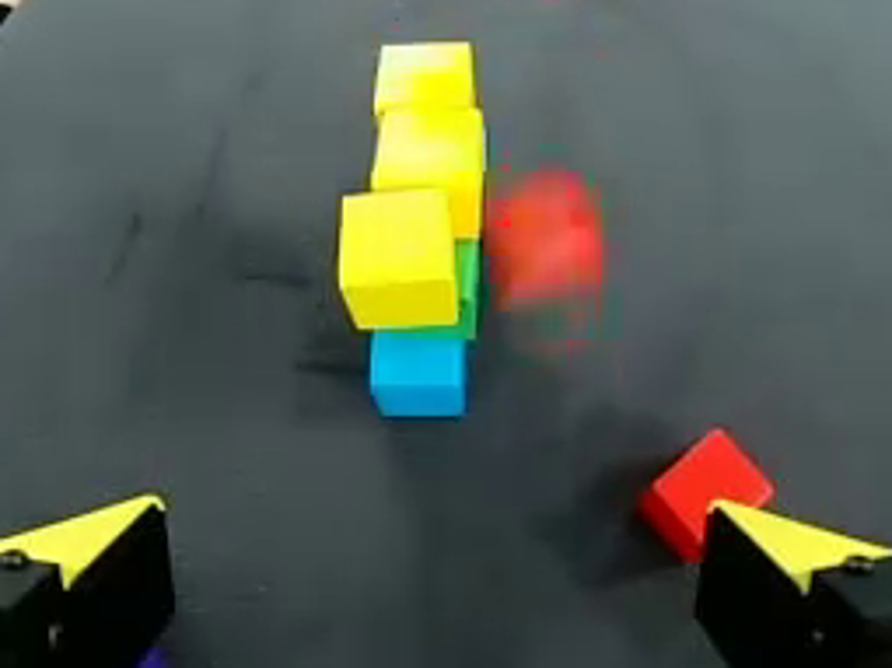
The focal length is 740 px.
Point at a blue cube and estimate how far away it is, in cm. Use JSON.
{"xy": [418, 368], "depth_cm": 24.5}
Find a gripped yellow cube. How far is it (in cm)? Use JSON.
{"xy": [418, 71], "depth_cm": 23.7}
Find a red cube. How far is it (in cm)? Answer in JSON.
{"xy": [715, 470], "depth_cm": 21.7}
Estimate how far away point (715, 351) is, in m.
0.270
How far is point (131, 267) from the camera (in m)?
0.317
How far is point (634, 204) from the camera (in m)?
0.310
